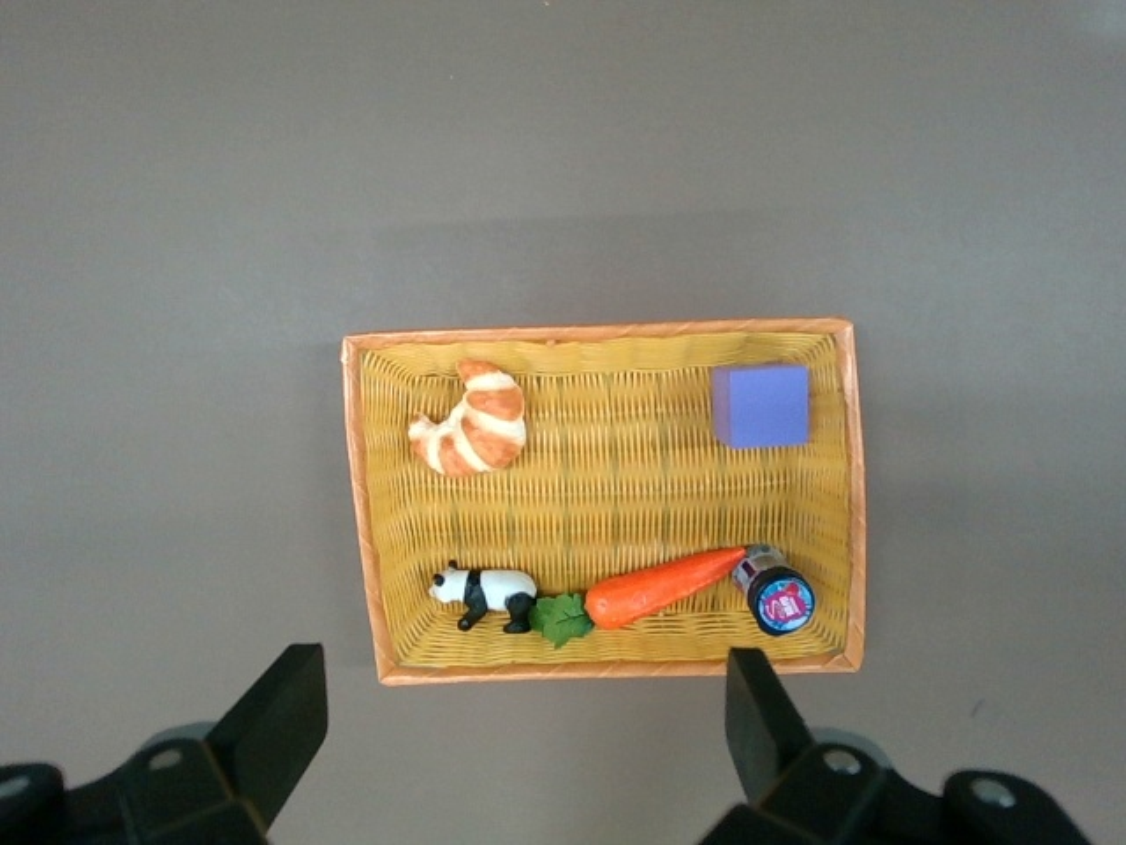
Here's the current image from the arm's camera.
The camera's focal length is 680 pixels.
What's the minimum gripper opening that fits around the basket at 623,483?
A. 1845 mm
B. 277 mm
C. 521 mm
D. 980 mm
B.
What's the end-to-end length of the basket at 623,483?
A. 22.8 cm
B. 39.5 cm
B.
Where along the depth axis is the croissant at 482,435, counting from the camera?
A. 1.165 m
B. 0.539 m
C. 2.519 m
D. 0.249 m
B.
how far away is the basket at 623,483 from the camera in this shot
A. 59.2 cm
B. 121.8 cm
A.
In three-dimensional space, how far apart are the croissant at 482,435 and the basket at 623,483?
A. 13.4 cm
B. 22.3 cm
A.
